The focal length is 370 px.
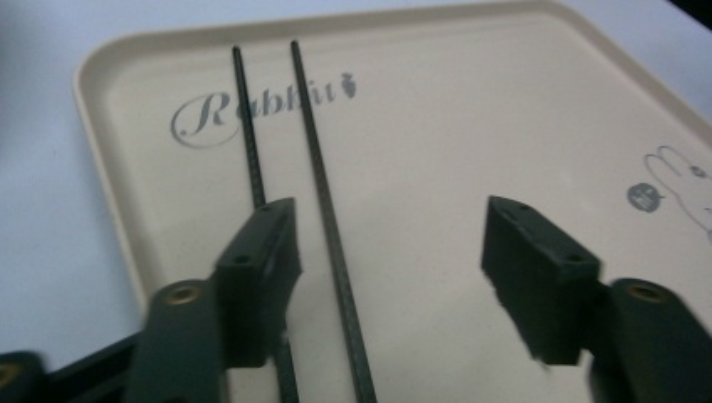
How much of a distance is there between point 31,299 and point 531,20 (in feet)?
1.213

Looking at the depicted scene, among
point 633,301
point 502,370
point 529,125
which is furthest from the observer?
point 529,125

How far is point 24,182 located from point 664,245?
1.015 ft

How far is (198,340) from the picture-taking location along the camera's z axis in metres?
0.057

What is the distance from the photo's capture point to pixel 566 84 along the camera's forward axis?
0.270m

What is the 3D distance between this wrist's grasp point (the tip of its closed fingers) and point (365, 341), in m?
0.050

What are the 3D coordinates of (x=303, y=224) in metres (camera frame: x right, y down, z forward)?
(-0.022, 0.009, 0.153)

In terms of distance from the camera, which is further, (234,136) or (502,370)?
(234,136)

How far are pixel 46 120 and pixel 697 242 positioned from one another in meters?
0.342

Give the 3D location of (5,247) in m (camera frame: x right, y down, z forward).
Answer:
(-0.118, 0.015, 0.122)

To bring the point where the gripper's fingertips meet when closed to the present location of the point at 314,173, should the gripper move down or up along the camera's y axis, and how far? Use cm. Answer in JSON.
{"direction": "up", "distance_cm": 2.0}

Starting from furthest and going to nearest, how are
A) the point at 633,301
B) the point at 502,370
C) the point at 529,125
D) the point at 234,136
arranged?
the point at 529,125 > the point at 234,136 > the point at 502,370 > the point at 633,301

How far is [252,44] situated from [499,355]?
0.196 metres

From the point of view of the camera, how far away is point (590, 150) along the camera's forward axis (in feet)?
0.771

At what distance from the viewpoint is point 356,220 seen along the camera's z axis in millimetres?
161

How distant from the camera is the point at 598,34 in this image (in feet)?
1.023

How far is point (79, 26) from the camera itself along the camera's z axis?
18.0cm

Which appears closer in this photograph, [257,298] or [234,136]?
[257,298]

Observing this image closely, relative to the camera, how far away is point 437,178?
18.7 cm

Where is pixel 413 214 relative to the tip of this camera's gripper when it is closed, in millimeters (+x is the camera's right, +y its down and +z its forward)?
(17, -2, 58)

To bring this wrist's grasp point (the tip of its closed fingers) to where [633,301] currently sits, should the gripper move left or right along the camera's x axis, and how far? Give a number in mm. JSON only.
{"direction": "right", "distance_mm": 40}

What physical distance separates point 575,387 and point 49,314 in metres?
0.193

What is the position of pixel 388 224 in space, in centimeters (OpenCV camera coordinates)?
(1.5, 1.0, 16.5)

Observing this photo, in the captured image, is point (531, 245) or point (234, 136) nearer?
point (531, 245)

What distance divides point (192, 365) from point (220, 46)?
18.4 centimetres

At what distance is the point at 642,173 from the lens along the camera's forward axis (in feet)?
0.777

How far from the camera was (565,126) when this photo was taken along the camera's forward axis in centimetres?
24.2
